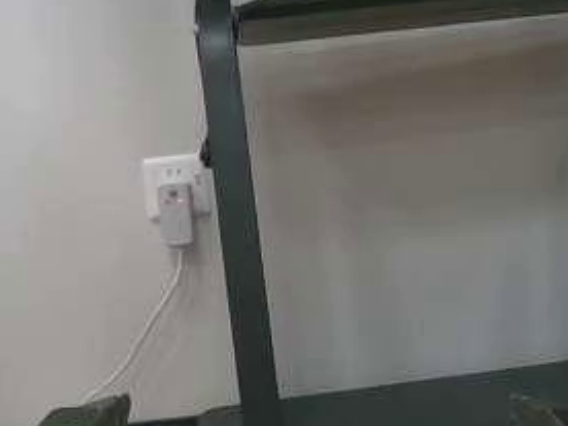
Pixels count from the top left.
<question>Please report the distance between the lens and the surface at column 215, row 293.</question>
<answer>It's about 1.139m away.</answer>
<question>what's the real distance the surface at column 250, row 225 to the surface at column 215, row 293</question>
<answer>Somewhere around 0.326m.</answer>
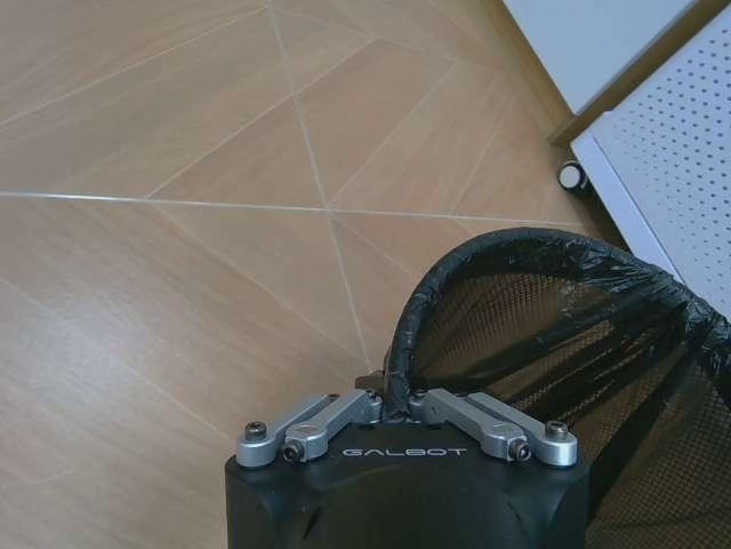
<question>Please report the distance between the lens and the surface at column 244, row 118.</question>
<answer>It's about 0.575m away.</answer>
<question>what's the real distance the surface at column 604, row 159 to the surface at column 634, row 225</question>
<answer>Somewhere around 0.129m.</answer>
